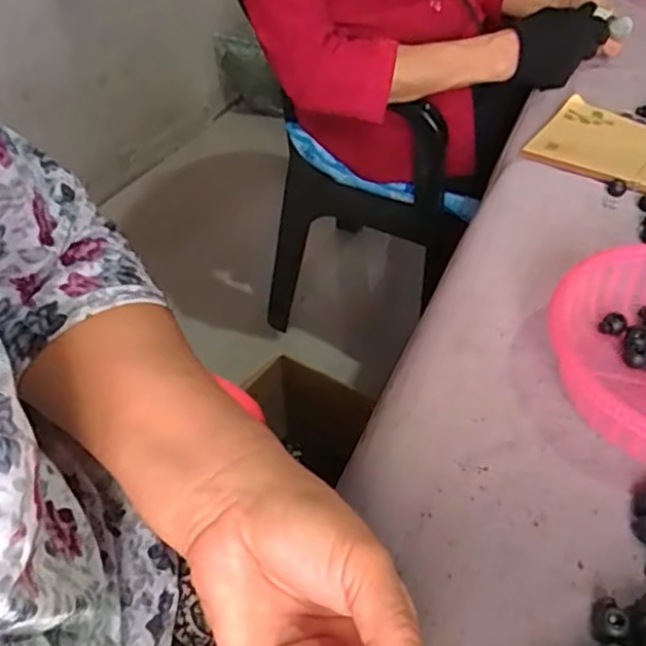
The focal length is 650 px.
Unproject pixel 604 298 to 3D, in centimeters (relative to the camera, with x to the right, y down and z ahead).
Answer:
(19.6, -1.6, 43.4)

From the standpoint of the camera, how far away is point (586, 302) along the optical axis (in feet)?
1.409

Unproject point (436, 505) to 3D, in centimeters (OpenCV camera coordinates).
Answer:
(6.3, 10.0, 34.0)

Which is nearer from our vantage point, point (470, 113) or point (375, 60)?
point (375, 60)

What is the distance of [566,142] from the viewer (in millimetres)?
646

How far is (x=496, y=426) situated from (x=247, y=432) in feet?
0.553

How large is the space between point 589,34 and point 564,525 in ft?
2.126

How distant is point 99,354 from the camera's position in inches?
12.52

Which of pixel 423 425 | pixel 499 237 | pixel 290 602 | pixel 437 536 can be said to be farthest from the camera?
pixel 499 237

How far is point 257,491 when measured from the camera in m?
0.257

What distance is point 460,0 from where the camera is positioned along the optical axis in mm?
847

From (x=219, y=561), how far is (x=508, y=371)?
23.5cm

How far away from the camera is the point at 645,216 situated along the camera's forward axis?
1.742 feet

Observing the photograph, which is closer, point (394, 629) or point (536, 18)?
point (394, 629)

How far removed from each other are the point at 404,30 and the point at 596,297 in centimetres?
53.5

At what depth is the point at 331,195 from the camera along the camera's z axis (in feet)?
3.330

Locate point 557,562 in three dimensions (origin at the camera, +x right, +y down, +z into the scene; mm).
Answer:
(121, 124, 315)

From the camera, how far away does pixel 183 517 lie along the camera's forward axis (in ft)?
0.870

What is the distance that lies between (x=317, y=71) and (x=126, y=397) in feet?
1.794

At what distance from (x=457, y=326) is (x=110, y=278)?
0.732ft

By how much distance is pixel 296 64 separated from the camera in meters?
0.752

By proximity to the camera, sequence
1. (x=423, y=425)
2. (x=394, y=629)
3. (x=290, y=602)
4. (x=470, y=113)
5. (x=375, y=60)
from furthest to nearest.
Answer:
1. (x=470, y=113)
2. (x=375, y=60)
3. (x=423, y=425)
4. (x=290, y=602)
5. (x=394, y=629)
